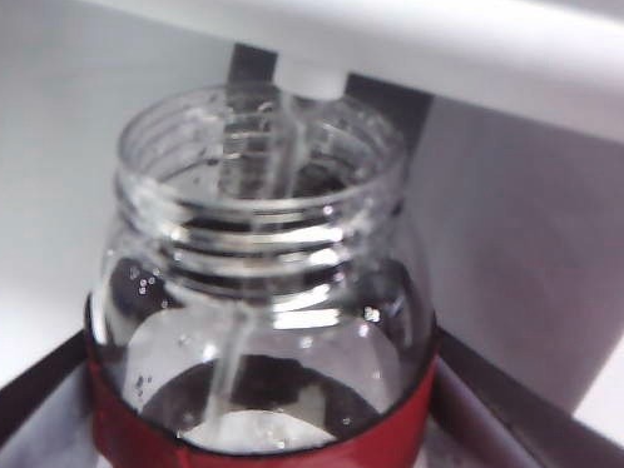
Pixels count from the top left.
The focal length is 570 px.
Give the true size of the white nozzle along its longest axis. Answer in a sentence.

The estimated length of the white nozzle is 0.011 meters.

